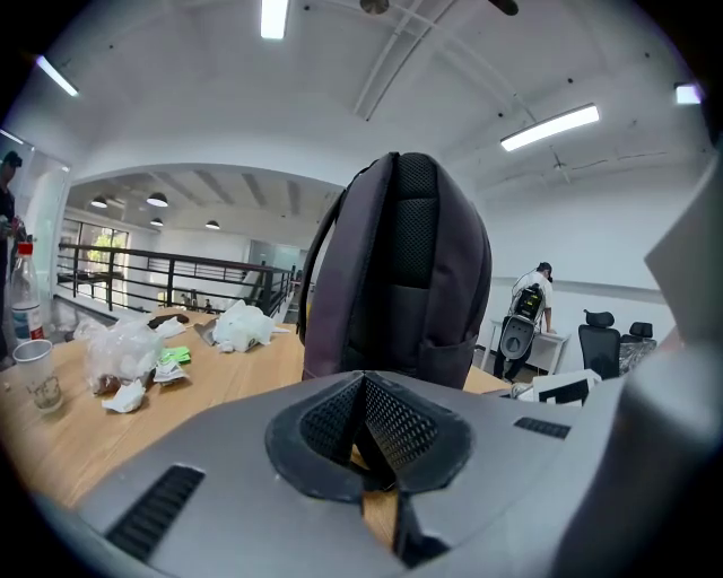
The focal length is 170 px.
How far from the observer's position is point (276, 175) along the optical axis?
1791 mm

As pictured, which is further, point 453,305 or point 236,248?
point 236,248

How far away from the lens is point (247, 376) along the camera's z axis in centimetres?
30.2

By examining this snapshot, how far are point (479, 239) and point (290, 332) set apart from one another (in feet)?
2.17

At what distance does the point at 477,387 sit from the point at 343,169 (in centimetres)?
251.0

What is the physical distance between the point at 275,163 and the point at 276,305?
2178mm

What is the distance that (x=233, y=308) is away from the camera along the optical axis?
0.46 meters

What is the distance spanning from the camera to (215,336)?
1.295ft

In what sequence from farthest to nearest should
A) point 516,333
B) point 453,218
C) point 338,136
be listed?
point 338,136
point 516,333
point 453,218

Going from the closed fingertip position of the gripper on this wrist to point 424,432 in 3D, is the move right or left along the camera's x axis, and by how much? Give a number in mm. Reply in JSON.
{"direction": "right", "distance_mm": 18}

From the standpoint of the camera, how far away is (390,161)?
15.2 centimetres

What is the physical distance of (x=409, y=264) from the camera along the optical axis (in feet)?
0.51

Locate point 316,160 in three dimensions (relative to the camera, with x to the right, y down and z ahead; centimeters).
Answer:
(-58.9, -164.2, 185.0)

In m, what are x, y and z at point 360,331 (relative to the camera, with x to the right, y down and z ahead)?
(-0.002, 0.047, 0.183)

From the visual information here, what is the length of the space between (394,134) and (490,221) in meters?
2.46

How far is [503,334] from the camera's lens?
5.470 feet

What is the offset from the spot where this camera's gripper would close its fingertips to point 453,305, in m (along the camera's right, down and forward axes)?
(0.079, -0.037, 0.042)

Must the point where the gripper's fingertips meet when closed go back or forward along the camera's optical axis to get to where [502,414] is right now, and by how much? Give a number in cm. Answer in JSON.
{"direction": "back", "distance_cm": 6.2}

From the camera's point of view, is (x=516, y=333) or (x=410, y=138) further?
(x=410, y=138)

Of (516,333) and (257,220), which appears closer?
(516,333)

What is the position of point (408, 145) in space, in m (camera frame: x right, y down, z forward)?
(0.723, -2.295, 2.201)

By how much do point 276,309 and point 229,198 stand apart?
12.420 feet

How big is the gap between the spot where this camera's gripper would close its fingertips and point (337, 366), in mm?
56

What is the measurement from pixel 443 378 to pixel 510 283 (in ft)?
11.42

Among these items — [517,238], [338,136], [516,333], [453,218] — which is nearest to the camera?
[453,218]

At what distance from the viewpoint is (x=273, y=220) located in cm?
465.9

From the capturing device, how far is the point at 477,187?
9.130 ft
